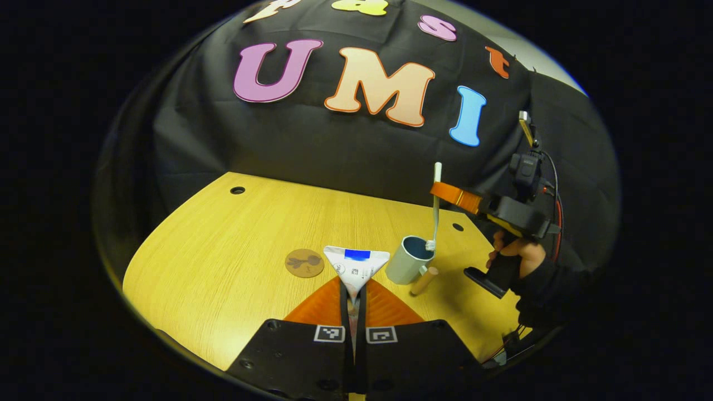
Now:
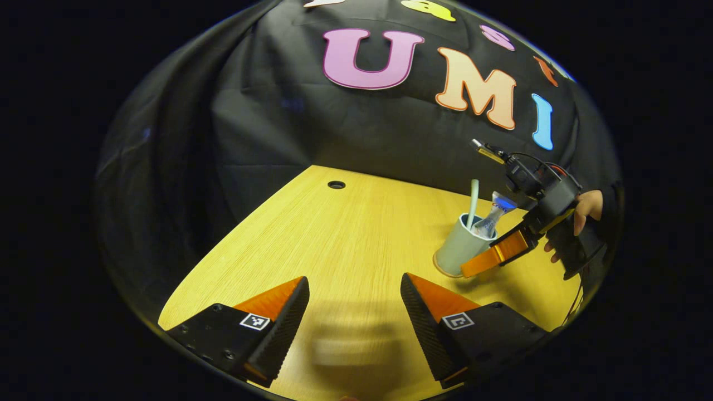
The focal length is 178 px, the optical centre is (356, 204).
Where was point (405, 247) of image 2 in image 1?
[265, 245]
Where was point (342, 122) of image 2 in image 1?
[245, 134]
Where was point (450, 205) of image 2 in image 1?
[341, 206]
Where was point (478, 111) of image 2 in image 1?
[373, 111]
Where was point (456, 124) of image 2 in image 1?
[350, 126]
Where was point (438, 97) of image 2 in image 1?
[327, 101]
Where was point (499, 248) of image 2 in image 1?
moved
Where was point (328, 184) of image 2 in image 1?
[231, 190]
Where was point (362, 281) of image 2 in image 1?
[221, 268]
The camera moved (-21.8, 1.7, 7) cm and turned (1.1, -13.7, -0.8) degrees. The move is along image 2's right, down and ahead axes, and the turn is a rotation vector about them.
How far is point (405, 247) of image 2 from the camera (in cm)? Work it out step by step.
Match in image 1: (265, 245)
Lens distortion: too large to triangulate
Estimated depth ≈ 33.5 cm
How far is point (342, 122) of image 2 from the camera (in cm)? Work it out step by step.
Match in image 1: (245, 134)
Lens distortion: too large to triangulate
Estimated depth ≈ 51.5 cm
